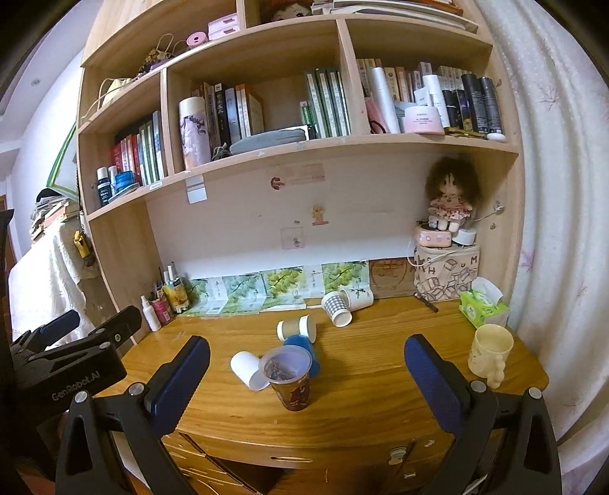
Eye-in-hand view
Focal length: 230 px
1. Locate a white printed cup with one point. Don't guess: give 'NOT_FOUND' if it isn't shown.
(x=358, y=298)
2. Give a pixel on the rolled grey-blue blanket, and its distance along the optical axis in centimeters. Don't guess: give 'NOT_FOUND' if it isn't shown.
NOT_FOUND
3. checking depth order, the point at (x=144, y=246) or the point at (x=254, y=131) nearer the camera?
the point at (x=254, y=131)
4. What's the camera depth reading for the checked cup? Don't guess: give 'NOT_FOUND' if it isn't shown.
around 62.0 centimeters
5. Camera-to-cream mug range? Don't guess: give 'NOT_FOUND' if it isn't shown.
around 32.5 centimeters
6. depth of the point at (x=431, y=368)
around 8.5 centimeters
